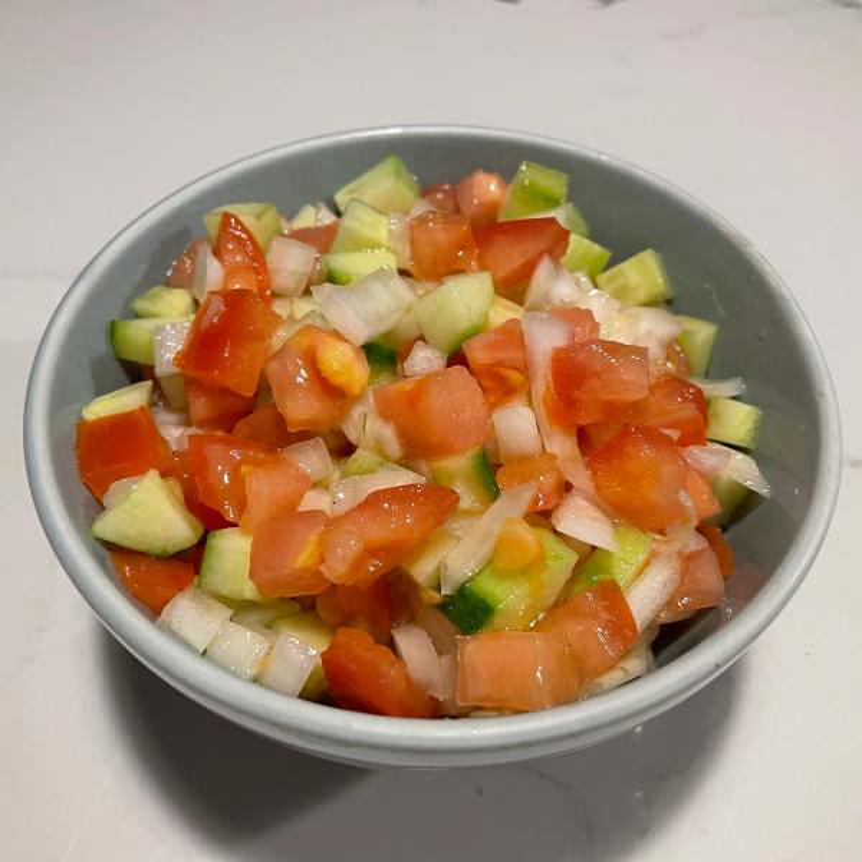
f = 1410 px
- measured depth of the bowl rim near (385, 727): 219 millimetres
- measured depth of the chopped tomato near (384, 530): 242 millimetres
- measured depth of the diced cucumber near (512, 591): 244 millimetres
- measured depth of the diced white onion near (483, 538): 247 millimetres
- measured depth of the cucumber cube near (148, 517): 255 millimetres
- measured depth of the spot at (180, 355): 278 millimetres
